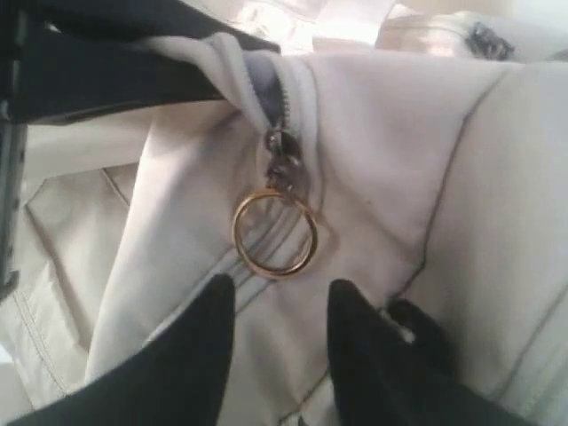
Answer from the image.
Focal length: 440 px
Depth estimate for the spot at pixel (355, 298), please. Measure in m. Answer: 0.104 metres.
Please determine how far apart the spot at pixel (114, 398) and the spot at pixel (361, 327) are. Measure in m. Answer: 0.049 metres.
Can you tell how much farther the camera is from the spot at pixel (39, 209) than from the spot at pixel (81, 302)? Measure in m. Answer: 0.053 metres.
